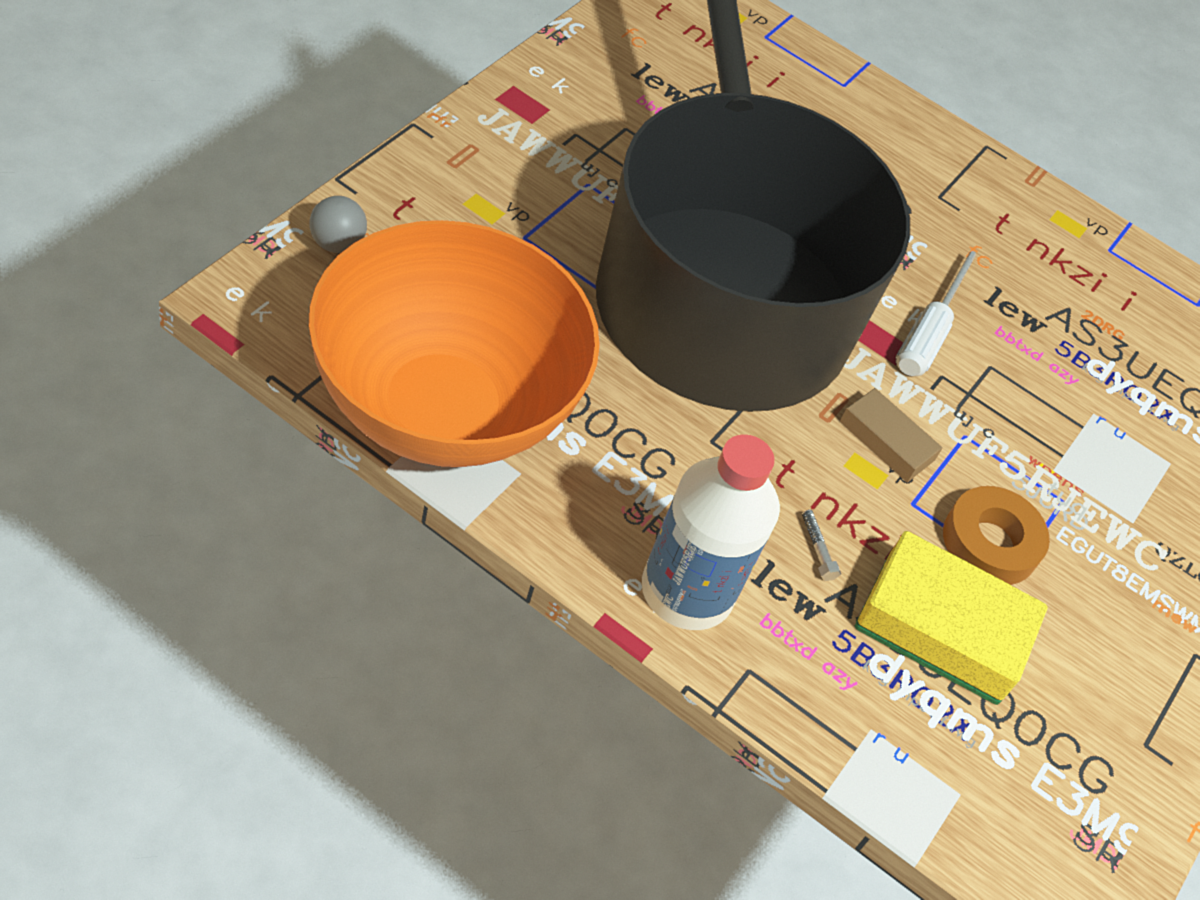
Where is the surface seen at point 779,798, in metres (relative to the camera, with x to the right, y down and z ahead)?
(0.182, 0.354, 1.590)

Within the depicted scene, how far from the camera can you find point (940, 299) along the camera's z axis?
1.19 meters

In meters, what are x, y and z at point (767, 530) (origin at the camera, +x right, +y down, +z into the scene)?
(0.097, 0.047, 0.905)

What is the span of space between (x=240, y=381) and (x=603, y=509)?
0.26 meters

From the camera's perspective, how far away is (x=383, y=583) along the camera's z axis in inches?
64.94

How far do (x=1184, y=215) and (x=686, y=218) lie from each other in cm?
133.7

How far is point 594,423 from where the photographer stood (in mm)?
1058

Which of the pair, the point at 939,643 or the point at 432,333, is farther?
the point at 432,333

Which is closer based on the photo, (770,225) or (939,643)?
(939,643)

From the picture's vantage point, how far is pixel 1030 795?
953 mm

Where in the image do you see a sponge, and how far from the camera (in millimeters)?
[952,618], 977 millimeters

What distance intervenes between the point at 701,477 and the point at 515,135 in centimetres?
42.2

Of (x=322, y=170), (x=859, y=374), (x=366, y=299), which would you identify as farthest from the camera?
(x=322, y=170)

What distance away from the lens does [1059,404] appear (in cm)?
115.1

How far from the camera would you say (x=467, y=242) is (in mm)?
1046

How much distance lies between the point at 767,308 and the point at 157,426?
0.93m

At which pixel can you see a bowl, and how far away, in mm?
[452, 341], 1067 mm

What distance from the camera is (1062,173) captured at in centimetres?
226.3

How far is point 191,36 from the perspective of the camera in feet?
6.84
